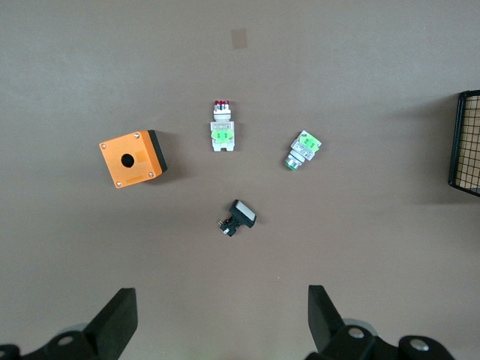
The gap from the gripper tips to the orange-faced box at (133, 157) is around 35 cm.
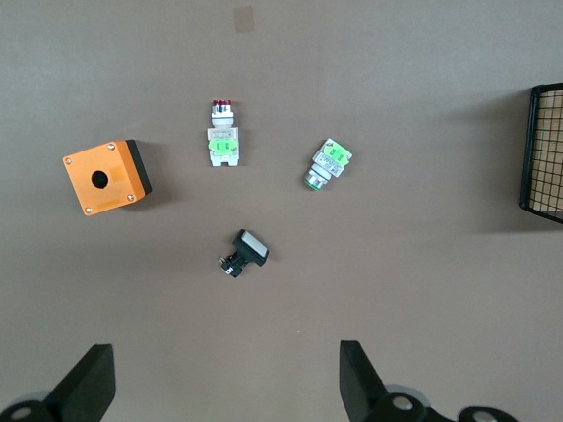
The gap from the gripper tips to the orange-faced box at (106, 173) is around 35 cm.
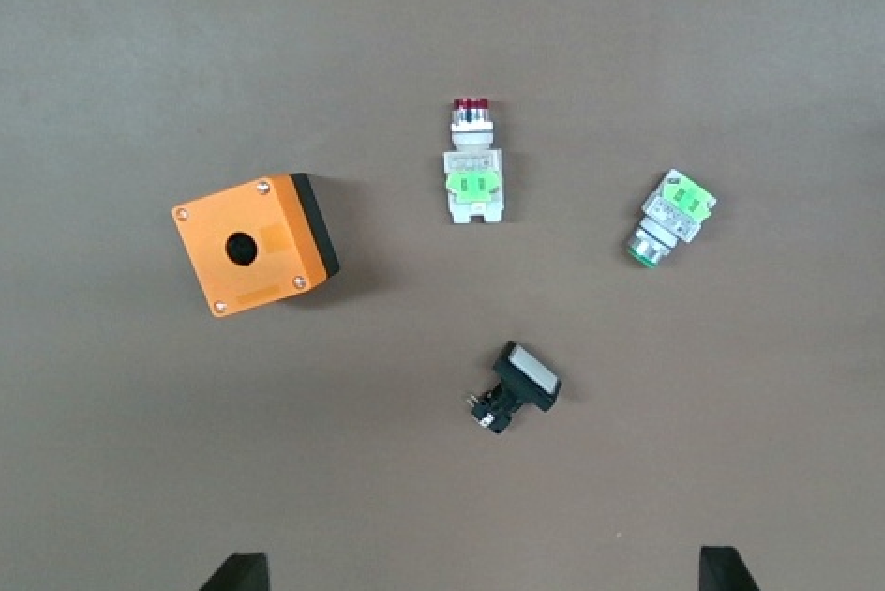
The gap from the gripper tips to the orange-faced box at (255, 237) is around 36 cm.
